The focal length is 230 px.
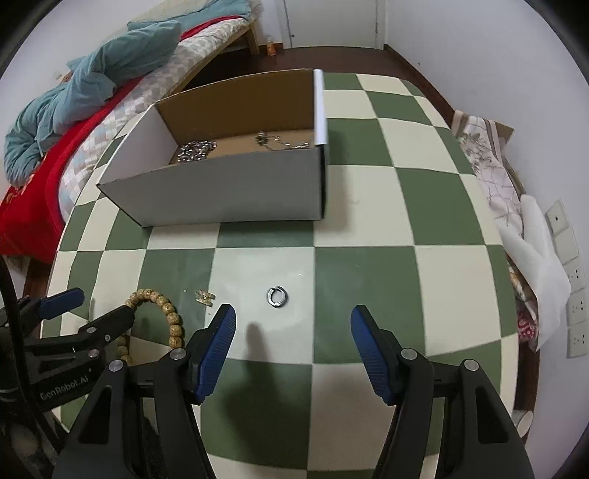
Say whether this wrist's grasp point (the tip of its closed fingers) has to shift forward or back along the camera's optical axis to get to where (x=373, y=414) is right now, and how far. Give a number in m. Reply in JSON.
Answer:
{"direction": "back", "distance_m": 0.020}

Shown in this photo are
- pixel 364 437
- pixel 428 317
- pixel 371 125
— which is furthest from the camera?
pixel 371 125

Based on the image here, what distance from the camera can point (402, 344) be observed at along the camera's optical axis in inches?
4.95

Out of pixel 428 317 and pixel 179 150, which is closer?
pixel 428 317

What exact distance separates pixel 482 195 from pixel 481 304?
113 millimetres

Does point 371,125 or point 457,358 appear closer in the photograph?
point 457,358

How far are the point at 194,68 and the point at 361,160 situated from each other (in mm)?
832

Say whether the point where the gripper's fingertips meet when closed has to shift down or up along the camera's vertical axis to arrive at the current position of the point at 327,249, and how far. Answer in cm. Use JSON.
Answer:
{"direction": "up", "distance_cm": 3.7}

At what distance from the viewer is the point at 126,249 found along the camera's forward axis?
7.20 inches

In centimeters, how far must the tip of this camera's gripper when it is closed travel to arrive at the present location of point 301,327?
1.7

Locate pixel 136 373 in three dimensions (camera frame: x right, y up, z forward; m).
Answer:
(-0.060, -0.047, 0.062)

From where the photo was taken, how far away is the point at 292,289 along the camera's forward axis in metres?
0.150

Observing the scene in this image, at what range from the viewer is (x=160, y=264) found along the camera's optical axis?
0.170 metres

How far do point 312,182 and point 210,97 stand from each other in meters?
0.154

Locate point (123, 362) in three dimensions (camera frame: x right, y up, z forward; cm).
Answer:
(-6.5, -4.3, 6.1)

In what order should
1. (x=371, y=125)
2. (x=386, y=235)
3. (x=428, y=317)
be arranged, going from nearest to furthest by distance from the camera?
(x=428, y=317)
(x=386, y=235)
(x=371, y=125)

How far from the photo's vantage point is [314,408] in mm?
116

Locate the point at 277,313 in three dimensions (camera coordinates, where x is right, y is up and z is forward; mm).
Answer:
(-11, -41, 145)

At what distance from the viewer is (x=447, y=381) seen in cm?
5.5

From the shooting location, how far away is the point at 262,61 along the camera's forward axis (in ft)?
4.509

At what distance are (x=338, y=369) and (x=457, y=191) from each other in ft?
0.607

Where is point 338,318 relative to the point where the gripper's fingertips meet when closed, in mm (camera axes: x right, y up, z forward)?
(28, -7, 10)

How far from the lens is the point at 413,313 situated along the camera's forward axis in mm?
133

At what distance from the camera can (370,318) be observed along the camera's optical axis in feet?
0.302

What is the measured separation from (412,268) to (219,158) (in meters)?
0.144

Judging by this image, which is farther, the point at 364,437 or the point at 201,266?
the point at 201,266
